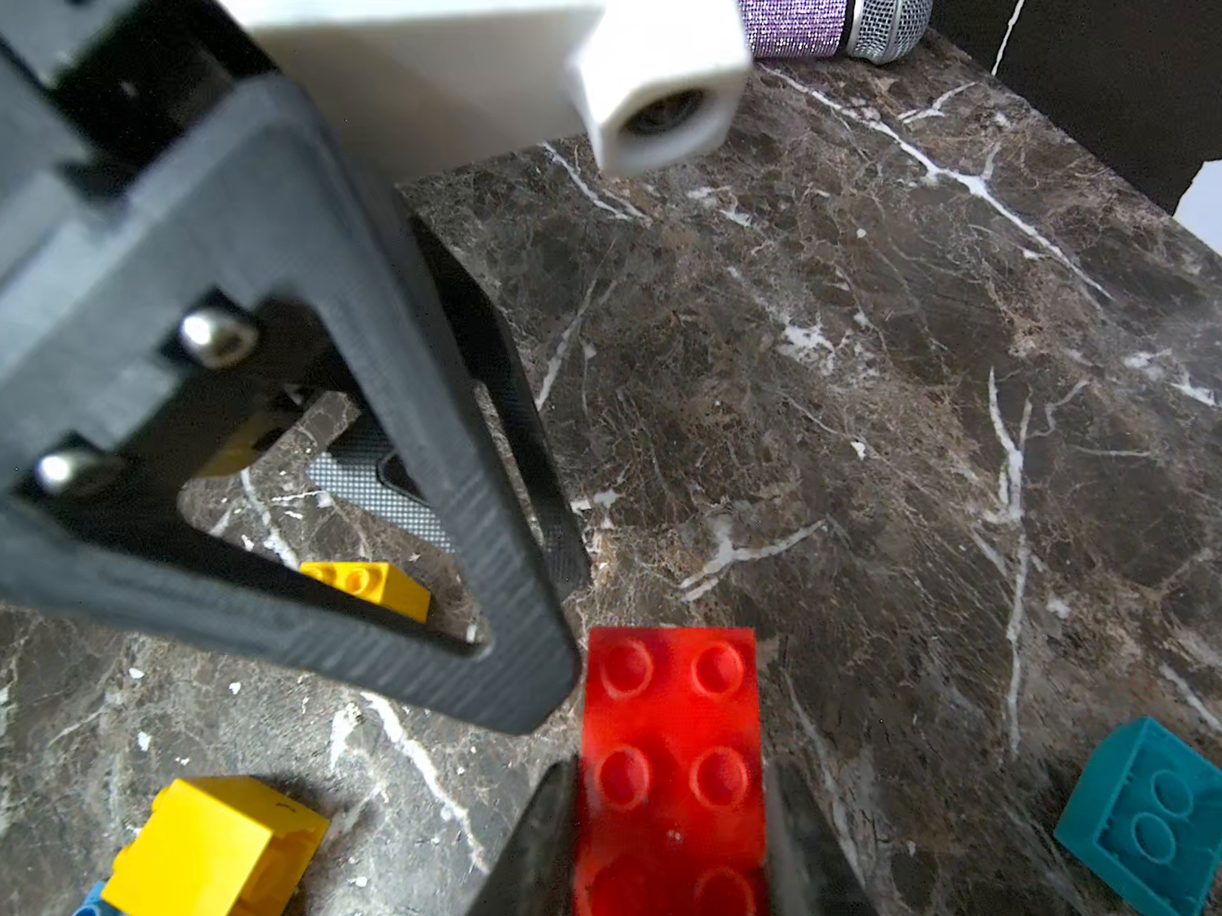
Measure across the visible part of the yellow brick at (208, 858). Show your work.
Actual size ~ 4.8 cm
Edge pixels: (146, 825), (288, 902)
Size in the image = sqrt((288 - 146)**2 + (902 - 825)**2) = 162 px
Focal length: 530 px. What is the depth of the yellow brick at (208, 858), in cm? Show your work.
Depth = focal length * actual size / size in the image = 530 * 4.8 / 162 = 15.7 cm
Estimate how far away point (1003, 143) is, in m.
0.341
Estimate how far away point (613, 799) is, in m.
0.085
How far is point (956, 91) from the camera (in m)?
0.362
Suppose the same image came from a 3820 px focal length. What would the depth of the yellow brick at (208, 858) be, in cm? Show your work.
Depth = focal length * actual size / size in the image = 3820 * 4.8 / 162 = 113.2 cm
